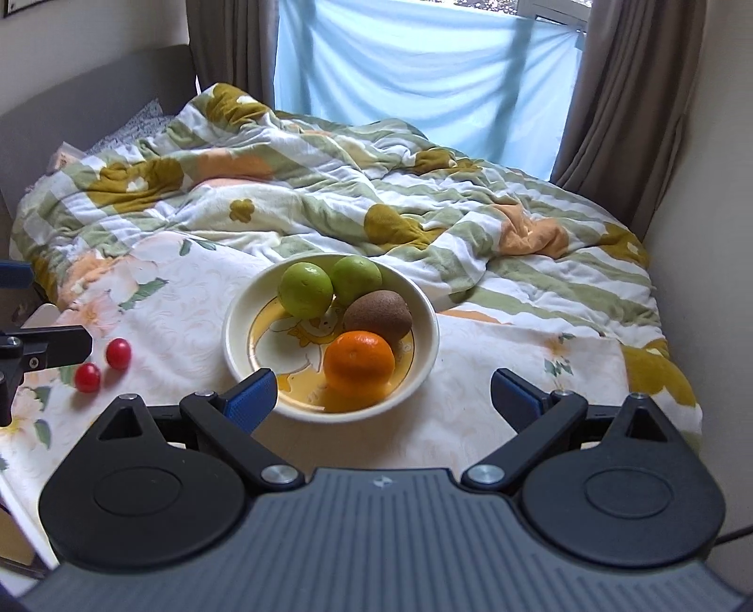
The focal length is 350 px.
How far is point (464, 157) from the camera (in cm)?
116.8
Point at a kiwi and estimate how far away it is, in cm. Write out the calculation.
Pixel: (382, 313)
Endpoints: (350, 304), (411, 325)
Span in pixels = √((411 - 350)² + (325 - 304)²) = 65 px
Real span ≈ 5.8 cm
Distance from the camera = focal length · real span / span in pixels = 350 · 5.8 / 65 = 31.2 cm
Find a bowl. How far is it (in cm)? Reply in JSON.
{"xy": [260, 334], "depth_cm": 32.1}
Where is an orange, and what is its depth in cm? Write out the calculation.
Pixel: (359, 362)
Endpoints: (323, 364), (395, 364)
Span in pixels = 395 - 323 = 72 px
Real span ≈ 5.7 cm
Distance from the camera = focal length · real span / span in pixels = 350 · 5.7 / 72 = 27.7 cm
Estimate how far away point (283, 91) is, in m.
1.381
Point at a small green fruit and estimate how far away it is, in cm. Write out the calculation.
Pixel: (304, 290)
Endpoints: (297, 317), (314, 264)
Span in pixels = √((314 - 297)² + (317 - 264)²) = 56 px
Real span ≈ 5.1 cm
Distance from the camera = focal length · real span / span in pixels = 350 · 5.1 / 56 = 31.9 cm
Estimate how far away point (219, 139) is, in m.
0.945
